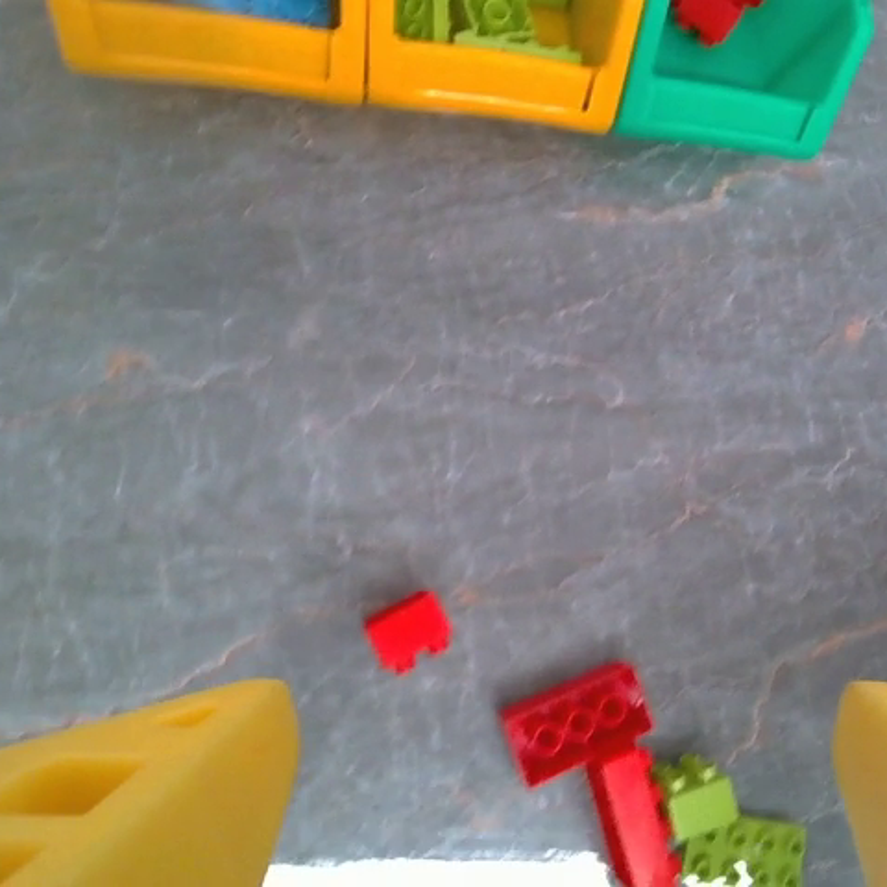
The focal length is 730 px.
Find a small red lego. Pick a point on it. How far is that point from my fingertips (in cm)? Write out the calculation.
Where the fingertips would meet: pixel (563, 714), depth ≈ 9.4 cm
Small red lego: pixel (413, 627), depth ≈ 30.0 cm
Forward = object depth - fingertip depth = 30.0 - 9.4 = 20.6 cm
Right of the fingertips ≈ -6.0 cm
Down from the fingertips ≈ 4.0 cm
Total distance = √(forward² + right² + down²) = √(20.6² + (-6.0)² + 4.0²) = 21.8 cm
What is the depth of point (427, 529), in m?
0.338
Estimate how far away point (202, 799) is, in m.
0.071
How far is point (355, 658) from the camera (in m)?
0.321
